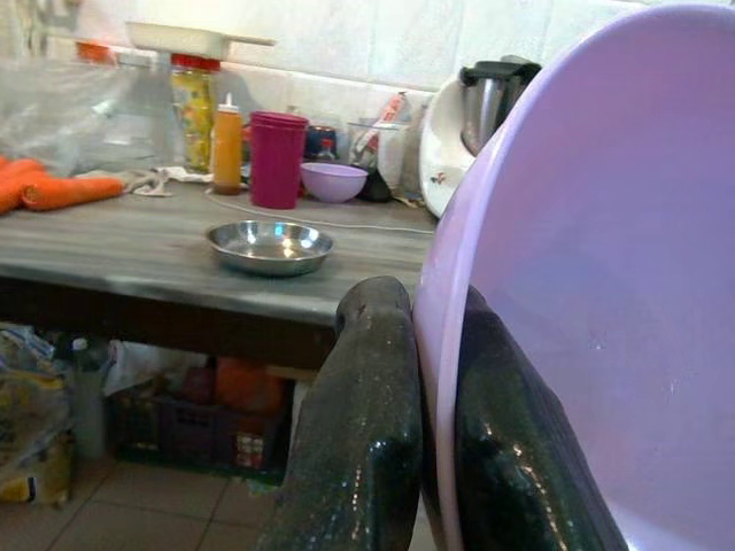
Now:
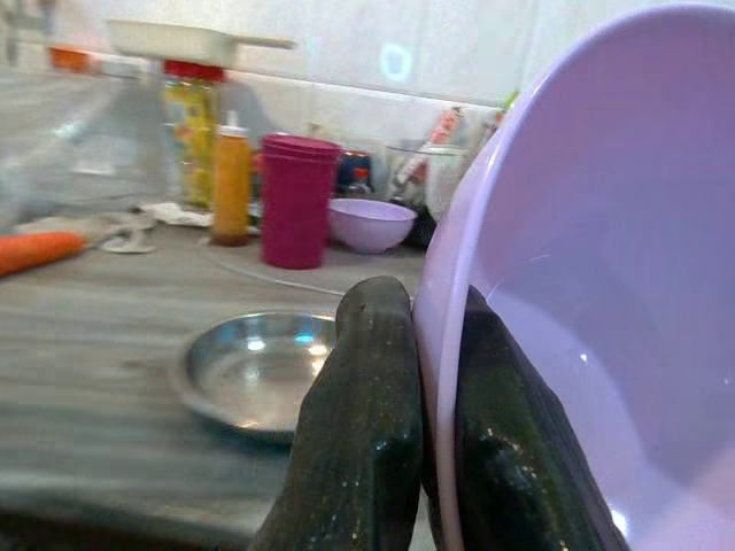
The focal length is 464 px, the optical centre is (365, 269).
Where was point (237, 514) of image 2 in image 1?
[243, 295]
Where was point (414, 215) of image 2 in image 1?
[366, 174]
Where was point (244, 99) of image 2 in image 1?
[235, 84]
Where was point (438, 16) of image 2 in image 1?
[387, 20]
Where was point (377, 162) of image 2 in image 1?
[340, 135]
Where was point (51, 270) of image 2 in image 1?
[104, 203]
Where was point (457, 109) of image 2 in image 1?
[402, 94]
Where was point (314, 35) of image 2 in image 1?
[290, 33]
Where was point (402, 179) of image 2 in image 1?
[360, 149]
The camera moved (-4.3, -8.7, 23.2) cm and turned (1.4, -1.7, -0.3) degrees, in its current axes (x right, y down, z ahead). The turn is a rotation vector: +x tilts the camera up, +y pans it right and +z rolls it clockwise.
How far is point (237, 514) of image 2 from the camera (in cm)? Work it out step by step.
Same point in image 1: (243, 295)
Lens distortion: small
Corrected for the turn = (243, 295) rotated by (-1.4, 1.7, 0.3) degrees = (257, 306)
Parallax in y = 306 − 514 = -208 px
Pixels from centre = 306 − 269 = 37 px
Depth = (focal length × move down − pixels from centre × move ahead) / parallax = (464 × (-8.7) − 37 × 23.2) / (-208) = (-4036.8 − 858.4) / (-208) = -4895.2 / (-208) = 23.5 cm
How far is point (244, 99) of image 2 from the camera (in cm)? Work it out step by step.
Same point in image 1: (235, 84)
Lens distortion: small
Corrected for the turn = (235, 84) rotated by (-1.4, 1.7, 0.3) degrees = (252, 98)
Parallax in x = 252 − 244 = 8 px, too small to triangulate
Estimated depth ≈ 85.8 cm
